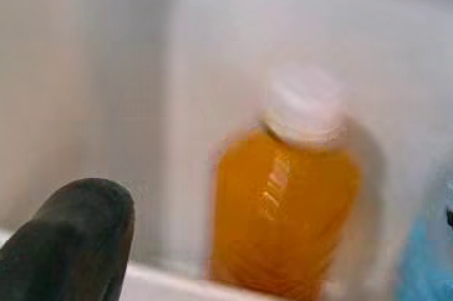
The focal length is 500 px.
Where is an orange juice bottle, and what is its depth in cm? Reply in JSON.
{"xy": [288, 179], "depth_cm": 20.3}
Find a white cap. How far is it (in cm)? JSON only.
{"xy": [305, 98], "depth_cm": 19.4}
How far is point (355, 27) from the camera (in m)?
0.19
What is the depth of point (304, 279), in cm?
23.3
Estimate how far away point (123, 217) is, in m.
0.09
